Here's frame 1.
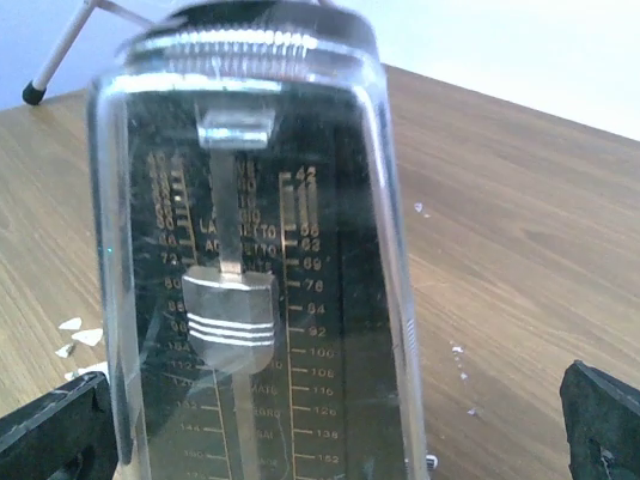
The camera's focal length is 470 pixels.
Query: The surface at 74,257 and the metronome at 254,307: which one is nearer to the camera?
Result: Going with the metronome at 254,307.
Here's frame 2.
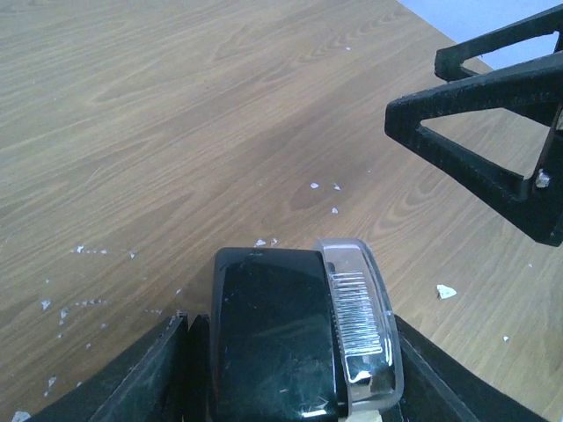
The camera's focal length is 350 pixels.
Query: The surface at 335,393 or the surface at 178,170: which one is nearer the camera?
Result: the surface at 335,393
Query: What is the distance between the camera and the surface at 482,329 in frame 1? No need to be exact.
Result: 28 cm or so.
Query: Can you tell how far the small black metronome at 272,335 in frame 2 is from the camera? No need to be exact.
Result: Somewhere near 8 cm.
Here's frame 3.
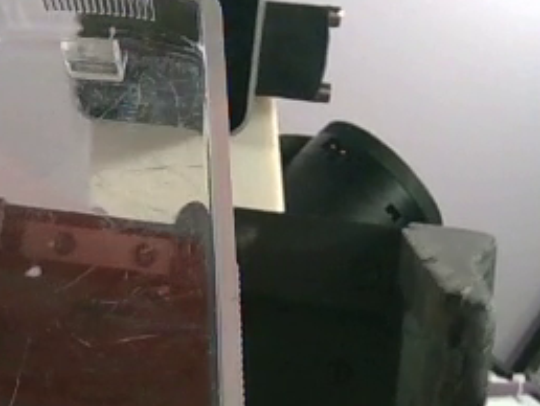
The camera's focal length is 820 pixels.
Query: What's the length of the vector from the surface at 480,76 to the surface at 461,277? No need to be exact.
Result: Around 58 cm.
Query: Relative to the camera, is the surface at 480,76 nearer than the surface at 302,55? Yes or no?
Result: no
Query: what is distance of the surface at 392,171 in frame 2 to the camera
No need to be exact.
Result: It's 35 cm away.
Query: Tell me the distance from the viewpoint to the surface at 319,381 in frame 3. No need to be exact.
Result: Looks like 19 cm.
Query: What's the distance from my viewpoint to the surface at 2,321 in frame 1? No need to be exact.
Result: I'd say 29 cm.
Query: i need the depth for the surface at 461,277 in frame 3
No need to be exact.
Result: About 12 cm.
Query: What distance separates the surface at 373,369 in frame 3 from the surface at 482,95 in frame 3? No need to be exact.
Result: approx 53 cm
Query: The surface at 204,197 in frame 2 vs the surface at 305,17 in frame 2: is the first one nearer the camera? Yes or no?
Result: yes
